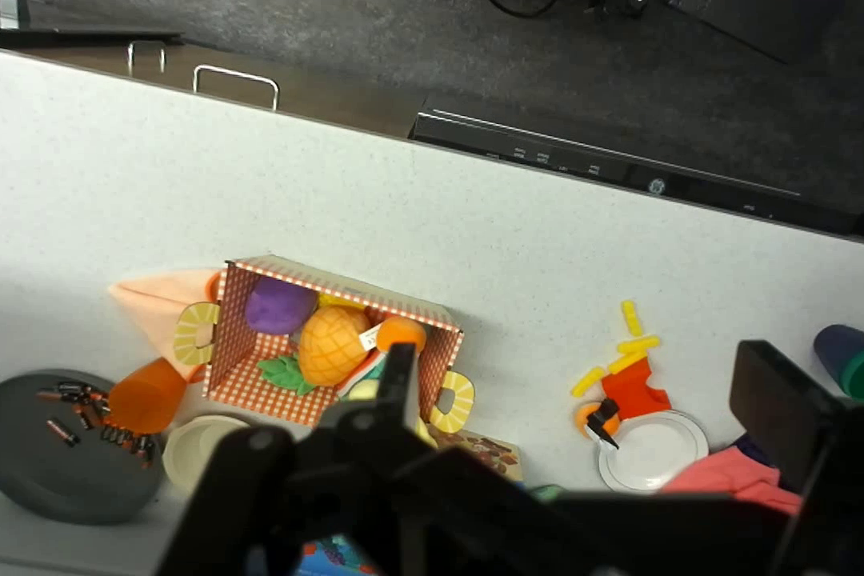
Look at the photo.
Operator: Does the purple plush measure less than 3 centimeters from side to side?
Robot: no
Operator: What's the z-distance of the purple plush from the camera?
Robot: 67.3 centimeters, roughly.
